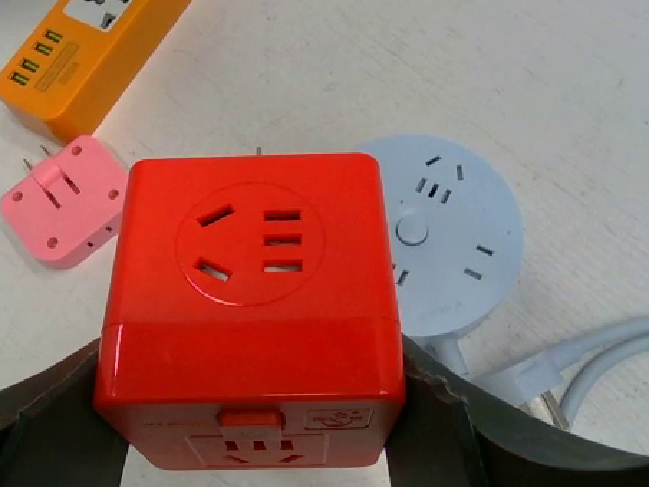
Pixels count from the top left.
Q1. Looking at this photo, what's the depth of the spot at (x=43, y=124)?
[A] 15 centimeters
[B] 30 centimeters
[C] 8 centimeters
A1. B

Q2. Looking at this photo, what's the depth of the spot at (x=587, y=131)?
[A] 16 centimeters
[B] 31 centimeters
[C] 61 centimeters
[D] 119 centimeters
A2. B

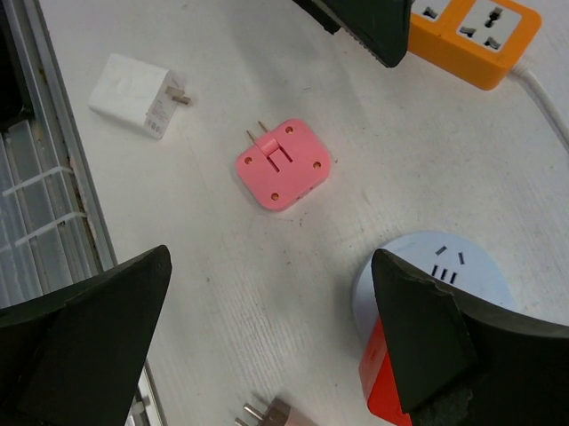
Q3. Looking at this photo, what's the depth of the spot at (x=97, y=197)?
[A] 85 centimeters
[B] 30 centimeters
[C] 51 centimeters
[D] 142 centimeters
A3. B

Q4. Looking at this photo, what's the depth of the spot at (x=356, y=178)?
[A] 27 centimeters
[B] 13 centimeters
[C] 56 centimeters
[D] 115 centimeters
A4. A

